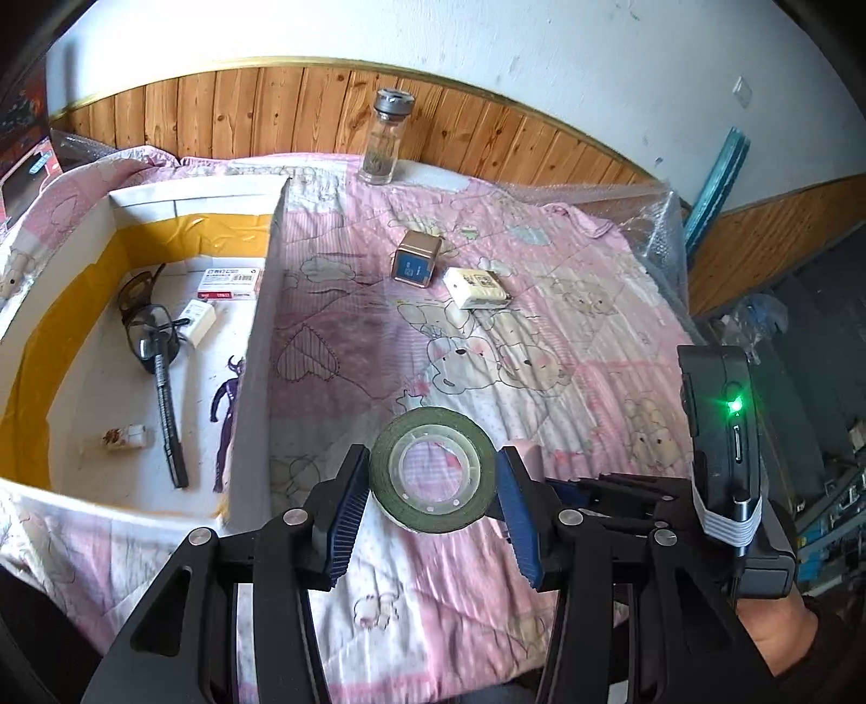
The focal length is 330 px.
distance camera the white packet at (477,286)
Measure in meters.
0.383m from the camera.
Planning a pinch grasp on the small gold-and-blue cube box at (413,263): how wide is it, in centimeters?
My estimate is 5.0cm.
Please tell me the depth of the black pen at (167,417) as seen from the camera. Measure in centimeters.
19.7cm.
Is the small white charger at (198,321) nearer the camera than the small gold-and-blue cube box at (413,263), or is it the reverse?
The small white charger is closer.
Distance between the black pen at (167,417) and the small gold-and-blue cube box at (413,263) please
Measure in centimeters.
I get 30.4cm.
